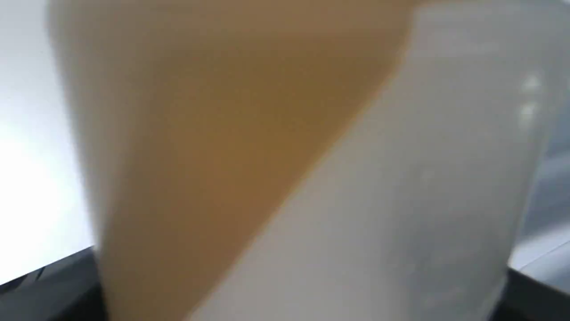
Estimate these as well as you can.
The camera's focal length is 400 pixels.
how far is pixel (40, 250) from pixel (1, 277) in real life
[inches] Around 1.8 inches.
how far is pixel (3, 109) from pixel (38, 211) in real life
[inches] Around 6.3 inches.
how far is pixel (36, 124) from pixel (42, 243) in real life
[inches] Around 8.0 inches.
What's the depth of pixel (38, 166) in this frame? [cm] 35.6 centimeters, roughly.
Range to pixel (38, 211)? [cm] It's roughly 40.6 centimeters from the lens.
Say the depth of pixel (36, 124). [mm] About 318 millimeters from the camera.
